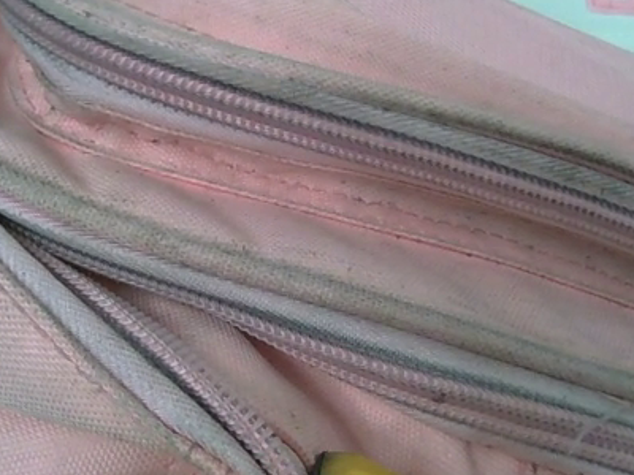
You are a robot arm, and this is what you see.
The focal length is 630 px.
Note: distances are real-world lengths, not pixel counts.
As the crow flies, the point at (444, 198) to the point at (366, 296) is 2.7 cm.
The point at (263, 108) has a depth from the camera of 10.3 cm.
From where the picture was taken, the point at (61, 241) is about 9.3 cm away.
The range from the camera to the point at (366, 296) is 10.3 cm.
